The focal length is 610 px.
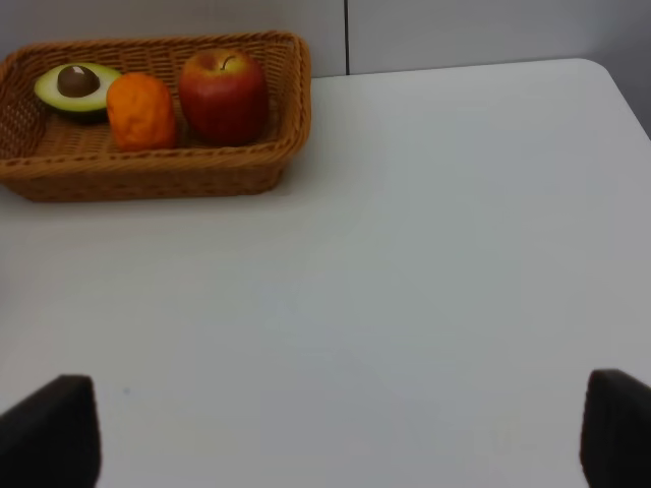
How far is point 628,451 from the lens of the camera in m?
0.104

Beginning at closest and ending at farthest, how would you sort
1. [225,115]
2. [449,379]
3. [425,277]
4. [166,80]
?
[449,379], [425,277], [225,115], [166,80]

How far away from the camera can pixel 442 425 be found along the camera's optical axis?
0.391 metres

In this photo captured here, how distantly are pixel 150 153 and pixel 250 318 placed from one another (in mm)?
161

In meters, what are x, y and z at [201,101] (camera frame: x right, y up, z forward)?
(-0.106, 0.127, 0.535)

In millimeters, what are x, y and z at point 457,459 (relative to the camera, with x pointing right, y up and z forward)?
(81, -129, 376)

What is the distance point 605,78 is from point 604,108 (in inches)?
2.17

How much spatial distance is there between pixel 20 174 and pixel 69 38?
0.654ft

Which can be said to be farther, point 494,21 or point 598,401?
point 494,21

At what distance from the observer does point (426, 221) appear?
1.698 ft

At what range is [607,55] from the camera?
67.4cm

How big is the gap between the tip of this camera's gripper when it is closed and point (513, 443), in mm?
298

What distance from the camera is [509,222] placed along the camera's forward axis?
1.681ft

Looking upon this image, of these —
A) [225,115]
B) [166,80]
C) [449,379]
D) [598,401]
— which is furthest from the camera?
[166,80]

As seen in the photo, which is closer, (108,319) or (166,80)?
(108,319)

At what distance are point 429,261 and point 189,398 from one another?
0.686ft

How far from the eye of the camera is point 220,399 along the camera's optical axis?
1.355 feet

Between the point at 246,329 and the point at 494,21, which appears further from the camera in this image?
the point at 494,21

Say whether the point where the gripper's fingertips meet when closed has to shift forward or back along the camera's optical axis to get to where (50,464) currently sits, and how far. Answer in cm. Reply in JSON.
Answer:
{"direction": "back", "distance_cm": 2.0}

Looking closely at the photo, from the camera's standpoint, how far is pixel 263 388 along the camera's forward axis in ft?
1.365

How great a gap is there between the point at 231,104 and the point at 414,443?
0.322m

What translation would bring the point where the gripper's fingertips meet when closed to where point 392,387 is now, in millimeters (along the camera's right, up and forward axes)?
(41, -63, 291)

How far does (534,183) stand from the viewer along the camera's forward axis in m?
0.543

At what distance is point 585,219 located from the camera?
510 millimetres

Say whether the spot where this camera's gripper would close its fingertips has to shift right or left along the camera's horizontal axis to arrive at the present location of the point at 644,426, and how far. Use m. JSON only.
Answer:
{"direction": "right", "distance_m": 0.047}

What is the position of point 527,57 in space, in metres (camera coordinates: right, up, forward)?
(0.221, 0.206, 0.670)

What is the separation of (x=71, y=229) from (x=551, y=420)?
40.9 centimetres
